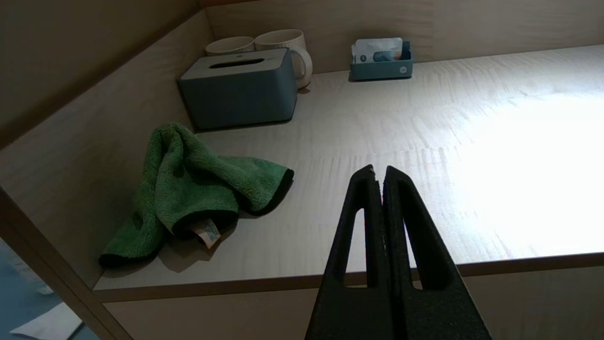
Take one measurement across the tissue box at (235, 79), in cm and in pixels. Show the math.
Physical size ≈ 12.1 cm
Edge pixels: (233, 54), (241, 125)
Size in pixels = √((241 - 233)² + (125 - 54)²) = 71 px
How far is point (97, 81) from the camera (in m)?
0.38
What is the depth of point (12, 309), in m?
0.64
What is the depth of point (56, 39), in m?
0.35
